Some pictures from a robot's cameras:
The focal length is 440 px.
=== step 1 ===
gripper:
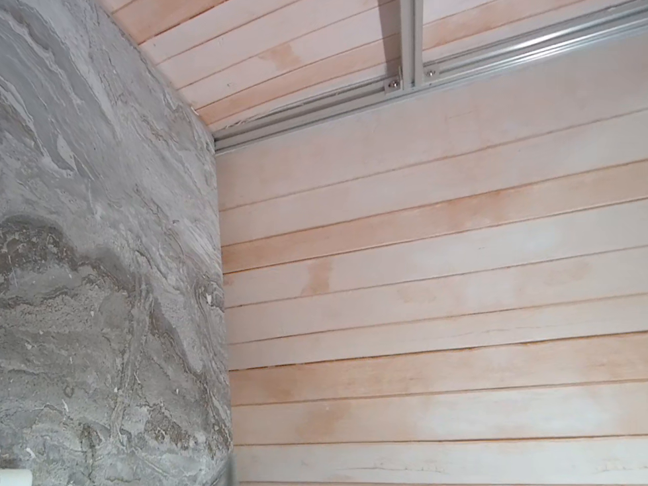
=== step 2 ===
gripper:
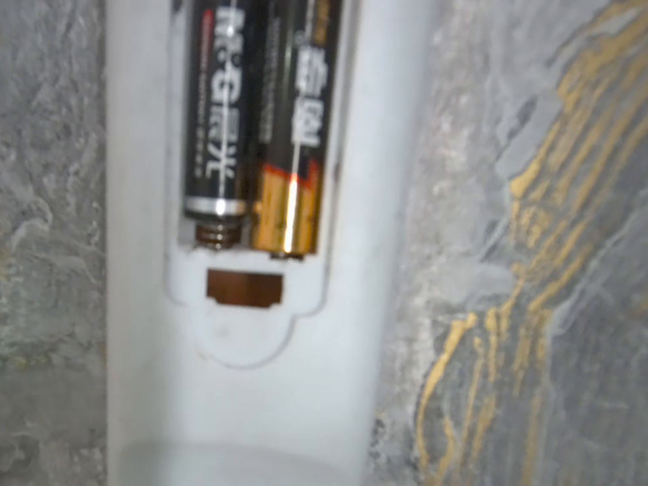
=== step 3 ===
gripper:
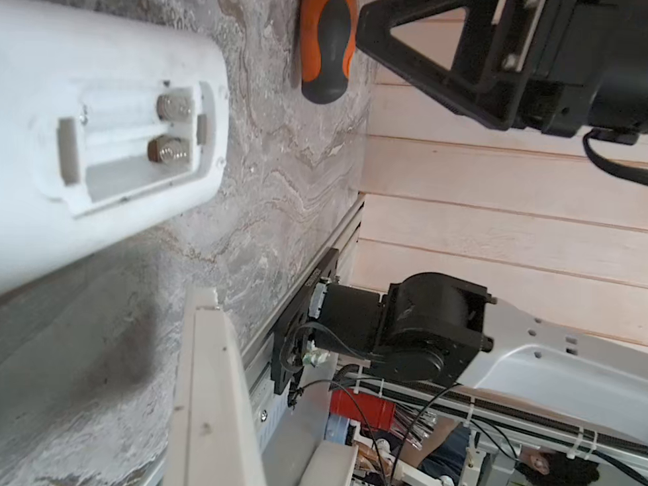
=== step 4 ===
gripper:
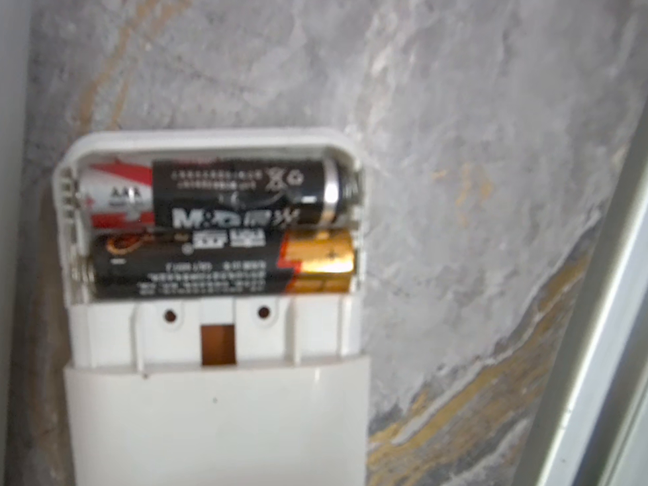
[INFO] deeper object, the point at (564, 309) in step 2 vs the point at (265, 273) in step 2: The point at (564, 309) in step 2.
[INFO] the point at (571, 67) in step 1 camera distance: 861 millimetres.
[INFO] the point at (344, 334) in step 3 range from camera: 418 millimetres.
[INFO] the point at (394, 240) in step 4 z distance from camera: 95 millimetres.
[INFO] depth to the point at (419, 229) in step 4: 97 millimetres.
